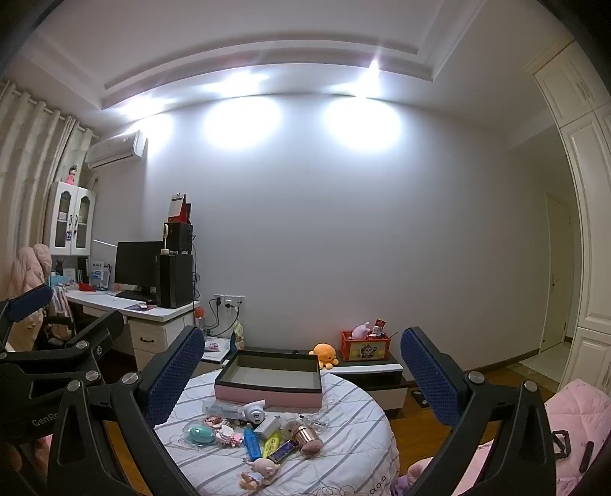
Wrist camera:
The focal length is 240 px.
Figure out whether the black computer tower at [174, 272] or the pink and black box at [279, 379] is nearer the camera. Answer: the pink and black box
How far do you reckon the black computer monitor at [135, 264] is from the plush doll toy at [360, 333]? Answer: 1809 mm
